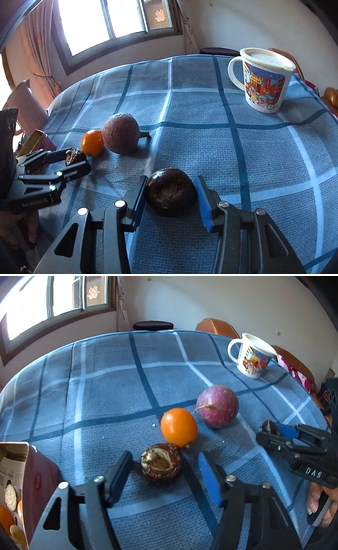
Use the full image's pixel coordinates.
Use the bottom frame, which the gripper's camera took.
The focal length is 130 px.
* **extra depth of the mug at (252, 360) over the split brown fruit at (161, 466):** 12.8 centimetres
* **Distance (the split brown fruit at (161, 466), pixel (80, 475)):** 8.2 centimetres
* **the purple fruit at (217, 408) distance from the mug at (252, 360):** 22.3 centimetres
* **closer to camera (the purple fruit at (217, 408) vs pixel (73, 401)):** The purple fruit at (217, 408)
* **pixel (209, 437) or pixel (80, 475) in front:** Pixel (80, 475)
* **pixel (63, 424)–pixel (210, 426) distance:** 18.9 centimetres
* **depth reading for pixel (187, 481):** 11.1 centimetres
